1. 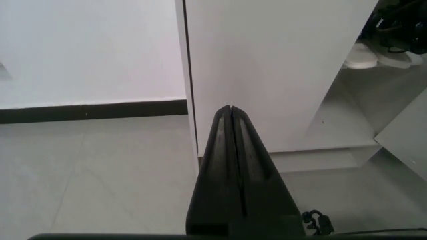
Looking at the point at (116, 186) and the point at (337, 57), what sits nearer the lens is the point at (337, 57).
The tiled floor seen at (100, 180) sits 52.1 cm from the camera.
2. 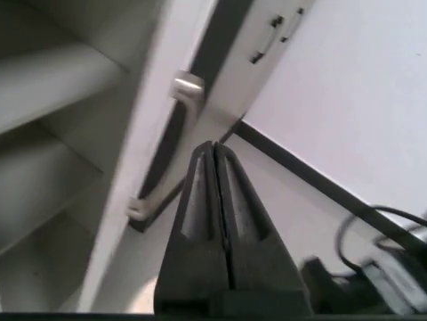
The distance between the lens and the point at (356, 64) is 106.7 cm.
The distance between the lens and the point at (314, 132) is 124.1 cm.
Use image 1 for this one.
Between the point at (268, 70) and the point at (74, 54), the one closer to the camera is the point at (268, 70).
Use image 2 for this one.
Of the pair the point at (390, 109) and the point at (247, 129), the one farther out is the point at (247, 129).
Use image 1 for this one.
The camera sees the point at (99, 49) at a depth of 48.0 cm.
